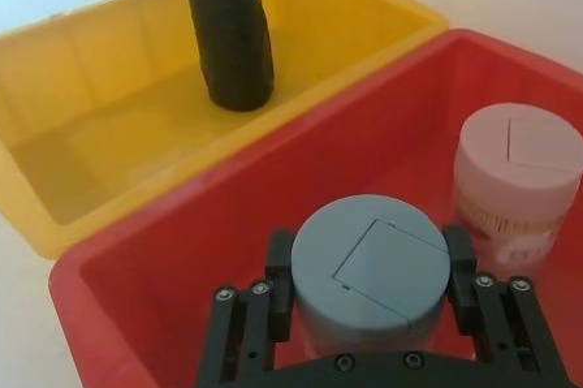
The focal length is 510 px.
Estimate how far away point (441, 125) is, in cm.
31.0
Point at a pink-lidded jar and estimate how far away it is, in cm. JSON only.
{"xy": [518, 171], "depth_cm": 18.8}
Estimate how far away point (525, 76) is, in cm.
26.8
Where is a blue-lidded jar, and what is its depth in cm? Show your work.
Position in the image: (368, 263)
Edges: (292, 271), (449, 271)
Apparent size = 449 - 292 = 157 px
Physical size ≈ 4.8 cm
Distance = focal length * physical size / apparent size = 510 * 4.8 / 157 = 15.6 cm
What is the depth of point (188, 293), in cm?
21.4
